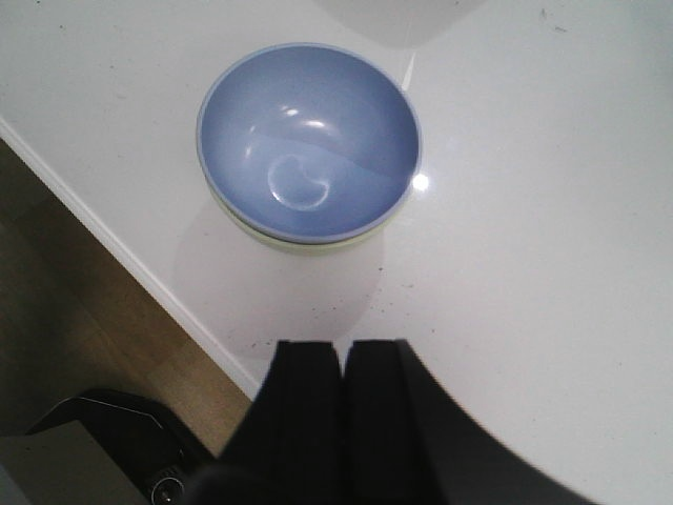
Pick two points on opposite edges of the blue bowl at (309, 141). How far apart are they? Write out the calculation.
Actual size ≈ 13.4 cm
Opposite edges: (198, 144), (419, 144)
Size in pixels = 419 - 198 = 221 px
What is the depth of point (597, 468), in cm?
31.2
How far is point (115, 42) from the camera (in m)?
0.424
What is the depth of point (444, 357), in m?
0.335
